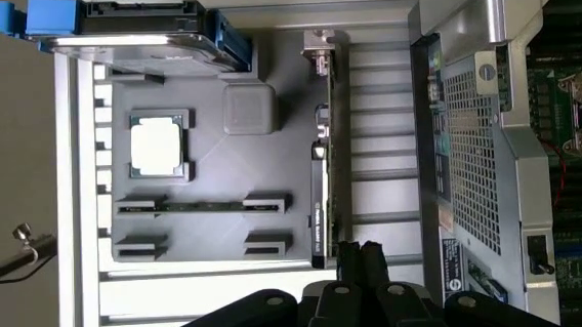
> I'd like to know the width of the square silver processor near column 158, row 139. In m, please. Tell me briefly.
I'd say 0.048 m.
